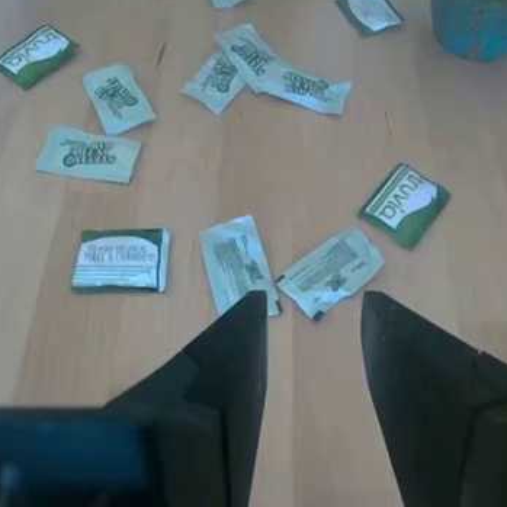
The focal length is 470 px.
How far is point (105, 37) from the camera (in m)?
0.356
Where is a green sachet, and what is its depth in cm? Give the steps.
Pixel: (47, 48)
Opposite edges: (9, 76), (64, 36)
Apparent size = sqrt((64 - 9)^2 + (76 - 36)^2) = 68 px
Physical size ≈ 5.0 cm
Depth = focal length * physical size / apparent size = 470 * 5.0 / 68 = 34.6 cm
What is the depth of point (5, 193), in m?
0.289
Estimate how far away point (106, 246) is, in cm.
27.4
